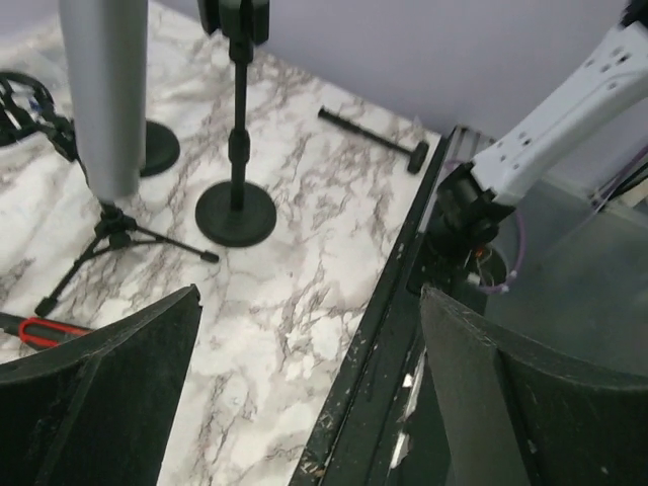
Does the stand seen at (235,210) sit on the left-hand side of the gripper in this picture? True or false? True.
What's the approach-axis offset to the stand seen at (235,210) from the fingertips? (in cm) About 30.2 centimeters.
